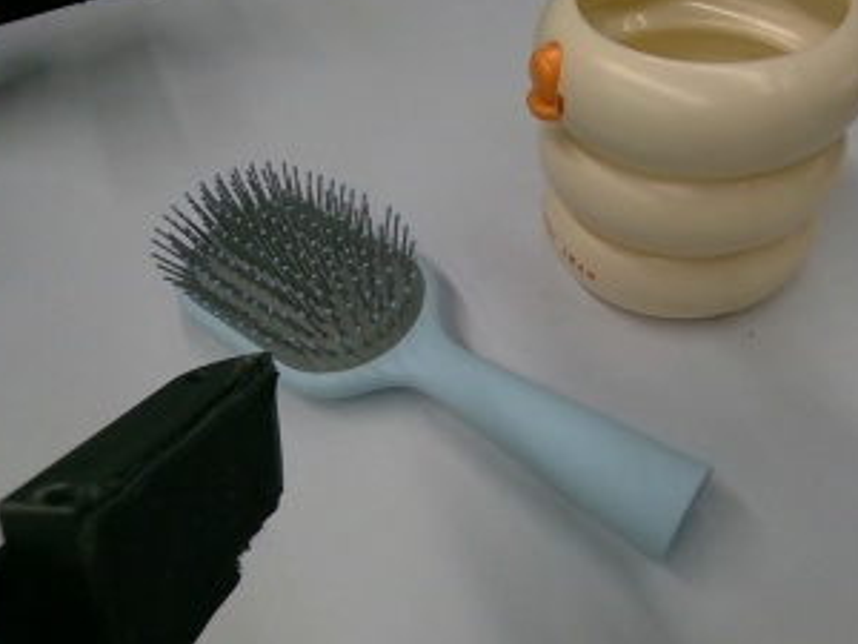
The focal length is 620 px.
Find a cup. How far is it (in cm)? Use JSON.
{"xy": [693, 141], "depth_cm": 16.7}
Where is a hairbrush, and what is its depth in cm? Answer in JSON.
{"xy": [401, 356], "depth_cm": 21.1}
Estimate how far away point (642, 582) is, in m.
0.180
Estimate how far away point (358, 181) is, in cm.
29.8
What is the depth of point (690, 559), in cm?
18.3
